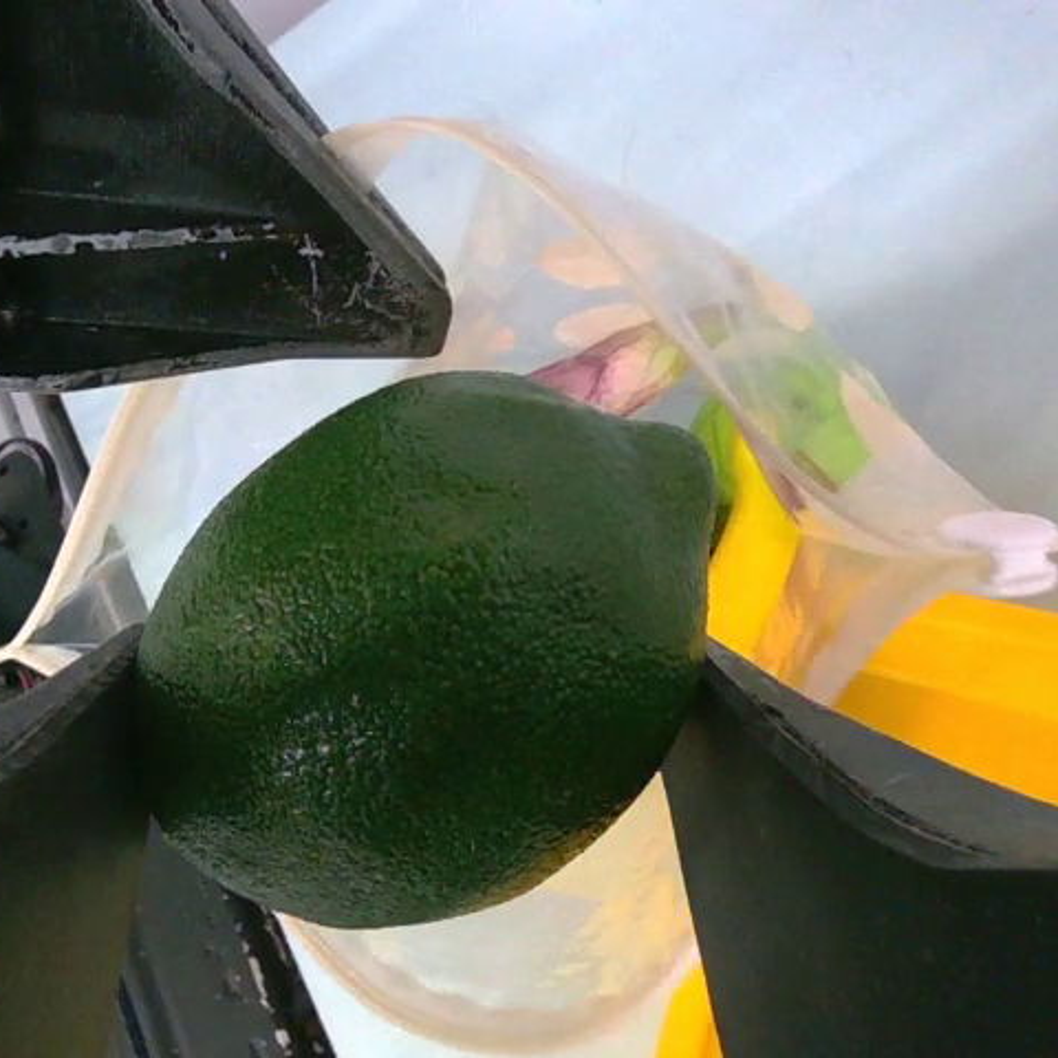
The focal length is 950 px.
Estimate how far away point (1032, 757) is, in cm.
30.3
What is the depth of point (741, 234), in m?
0.417
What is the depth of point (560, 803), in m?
0.106
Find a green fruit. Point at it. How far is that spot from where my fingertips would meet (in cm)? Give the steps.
Where the fingertips would meet: at (412, 642), depth ≈ 14.9 cm
Green fruit: at (424, 640), depth ≈ 10.0 cm
Forward = object depth − fingertip depth = 10.0 − 14.9 = -4.9 cm
Right of the fingertips ≈ 0.1 cm
Down from the fingertips ≈ -0.6 cm
Total distance = √(forward² + right² + down²) = √((-4.9)² + 0.1² + (-0.6)²) = 4.9 cm
